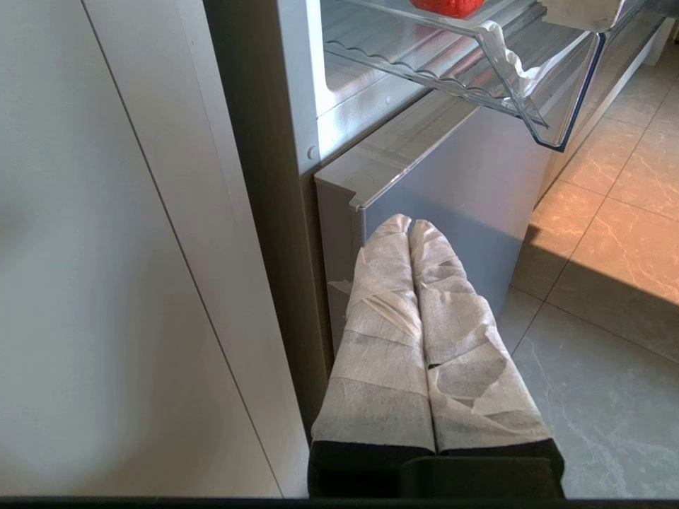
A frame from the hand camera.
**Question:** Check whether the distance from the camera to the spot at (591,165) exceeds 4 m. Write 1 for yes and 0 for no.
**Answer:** 0

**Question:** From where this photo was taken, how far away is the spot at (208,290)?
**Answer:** ~0.39 m

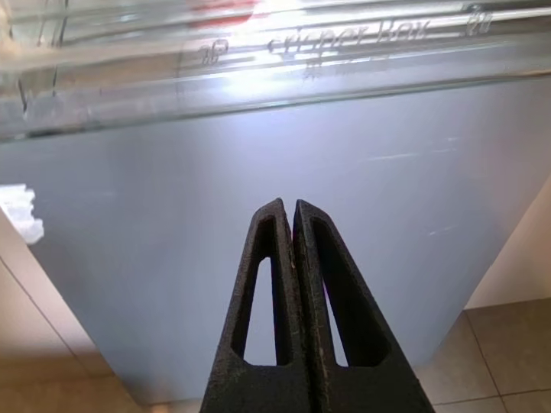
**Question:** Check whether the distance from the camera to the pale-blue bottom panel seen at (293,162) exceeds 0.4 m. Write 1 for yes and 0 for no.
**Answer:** 1

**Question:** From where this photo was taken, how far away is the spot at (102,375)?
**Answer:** ~1.06 m

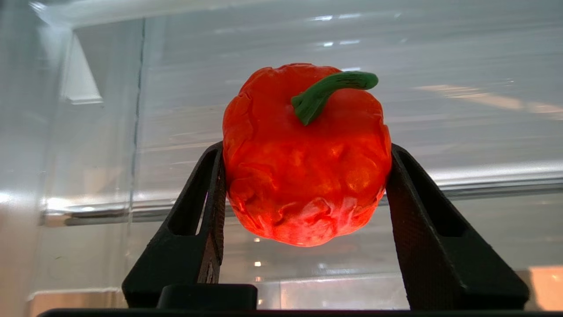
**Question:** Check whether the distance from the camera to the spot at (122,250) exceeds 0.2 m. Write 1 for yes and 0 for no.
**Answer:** 1

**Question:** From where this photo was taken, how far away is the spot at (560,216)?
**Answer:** ~0.21 m

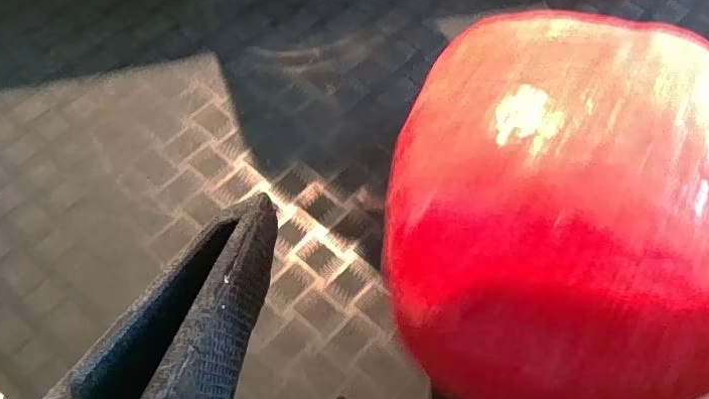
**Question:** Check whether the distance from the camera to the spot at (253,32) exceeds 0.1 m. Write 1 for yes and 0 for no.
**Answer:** 1

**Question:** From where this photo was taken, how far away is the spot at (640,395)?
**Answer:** ~0.10 m

